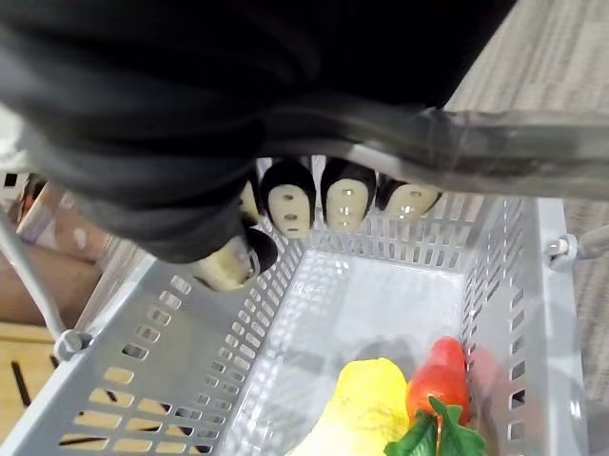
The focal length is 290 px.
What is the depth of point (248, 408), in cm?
29.5
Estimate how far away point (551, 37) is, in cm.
62.7
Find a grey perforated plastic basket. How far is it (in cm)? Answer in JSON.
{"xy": [166, 394], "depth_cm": 21.4}
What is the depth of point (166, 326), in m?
0.21
